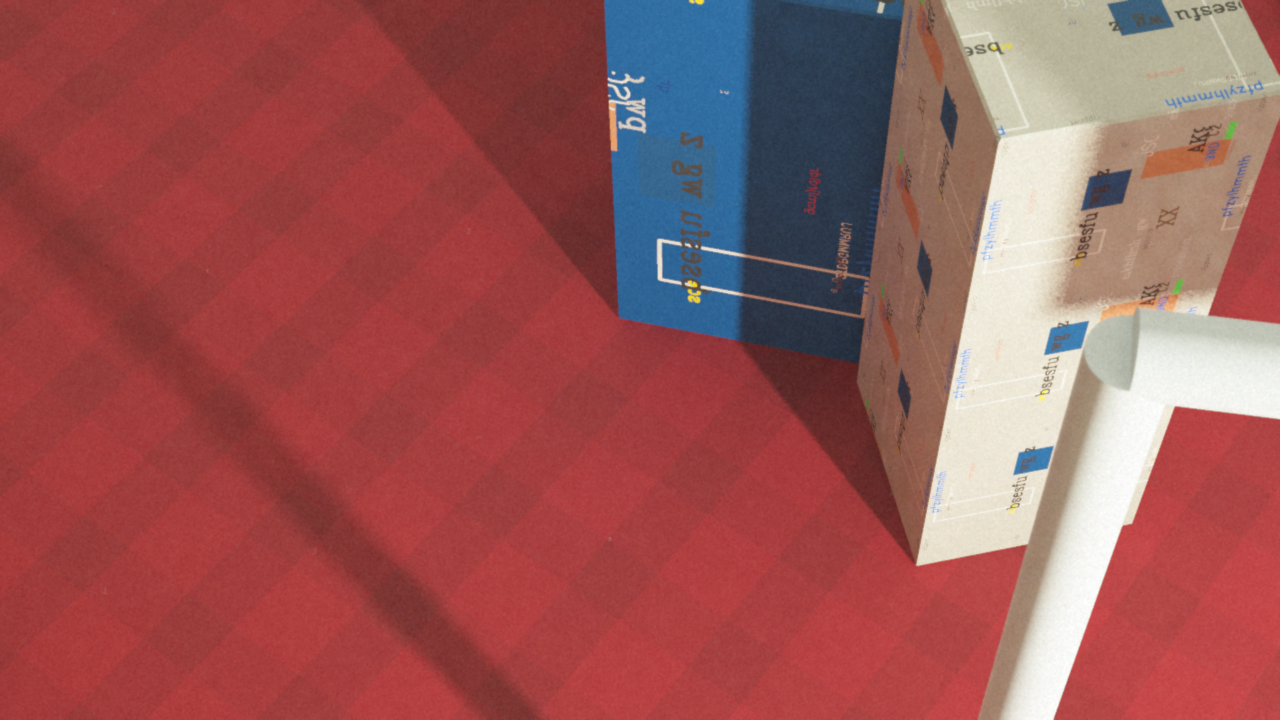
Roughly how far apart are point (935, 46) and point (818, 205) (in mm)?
115

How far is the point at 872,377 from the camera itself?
64.9 centimetres

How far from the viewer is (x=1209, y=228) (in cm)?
51.6

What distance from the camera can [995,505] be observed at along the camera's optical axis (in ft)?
2.014

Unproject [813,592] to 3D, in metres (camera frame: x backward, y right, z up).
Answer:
(-0.632, 0.053, -0.072)

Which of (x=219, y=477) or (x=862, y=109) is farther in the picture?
(x=219, y=477)

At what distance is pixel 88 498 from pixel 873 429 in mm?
252

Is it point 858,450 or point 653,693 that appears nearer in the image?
point 653,693

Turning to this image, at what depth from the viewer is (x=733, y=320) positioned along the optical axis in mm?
676

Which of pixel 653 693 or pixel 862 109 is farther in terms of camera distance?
pixel 653 693

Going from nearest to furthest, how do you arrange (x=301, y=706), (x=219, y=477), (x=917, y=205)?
(x=917, y=205) → (x=301, y=706) → (x=219, y=477)

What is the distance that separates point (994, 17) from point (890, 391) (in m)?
0.165

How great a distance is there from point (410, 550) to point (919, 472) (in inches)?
6.32

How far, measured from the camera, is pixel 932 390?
57.4 centimetres

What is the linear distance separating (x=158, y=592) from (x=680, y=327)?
18.9 centimetres

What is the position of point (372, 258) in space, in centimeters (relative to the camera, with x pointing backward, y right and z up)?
(-70.8, -9.2, 3.5)

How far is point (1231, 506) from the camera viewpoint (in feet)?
2.121

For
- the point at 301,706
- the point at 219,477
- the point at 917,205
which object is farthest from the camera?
the point at 219,477

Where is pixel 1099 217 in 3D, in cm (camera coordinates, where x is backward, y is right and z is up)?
(-50.2, 11.2, 3.5)

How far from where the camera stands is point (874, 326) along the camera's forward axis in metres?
0.633

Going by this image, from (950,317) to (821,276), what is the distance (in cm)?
10.8

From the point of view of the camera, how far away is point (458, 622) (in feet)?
2.062

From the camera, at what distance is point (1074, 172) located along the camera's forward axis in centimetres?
48.4
